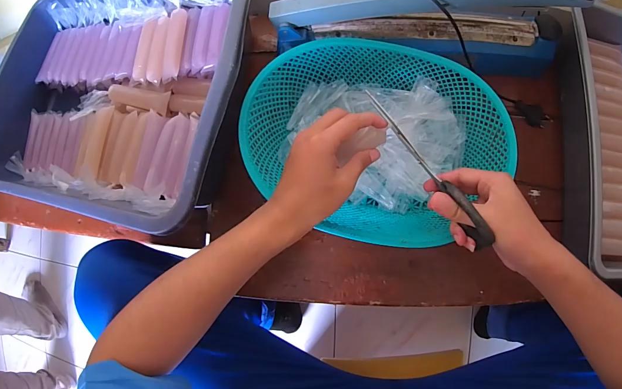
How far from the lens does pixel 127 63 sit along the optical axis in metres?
0.48

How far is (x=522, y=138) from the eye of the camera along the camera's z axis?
457 mm

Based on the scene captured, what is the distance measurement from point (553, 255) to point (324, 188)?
0.21m

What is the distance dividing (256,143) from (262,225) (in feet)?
0.41

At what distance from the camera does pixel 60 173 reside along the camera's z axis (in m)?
0.42

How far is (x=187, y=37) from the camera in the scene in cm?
46.6

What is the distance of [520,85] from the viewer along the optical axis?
0.49 metres

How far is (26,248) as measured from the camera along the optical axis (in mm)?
891

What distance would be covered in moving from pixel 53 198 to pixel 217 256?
253mm

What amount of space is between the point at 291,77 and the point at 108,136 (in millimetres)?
282

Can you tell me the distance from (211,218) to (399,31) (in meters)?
0.36

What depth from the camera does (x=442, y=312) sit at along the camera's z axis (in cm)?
71.8

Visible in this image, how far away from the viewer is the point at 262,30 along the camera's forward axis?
0.53 meters

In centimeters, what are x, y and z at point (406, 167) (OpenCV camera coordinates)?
(12.1, -3.4, 45.0)

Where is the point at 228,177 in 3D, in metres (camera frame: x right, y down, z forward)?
(-0.118, -0.024, 0.510)

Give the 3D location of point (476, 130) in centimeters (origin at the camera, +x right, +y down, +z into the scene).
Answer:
(20.5, -8.0, 41.1)

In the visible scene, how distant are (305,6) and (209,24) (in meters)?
0.16

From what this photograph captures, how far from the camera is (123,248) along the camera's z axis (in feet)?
1.33
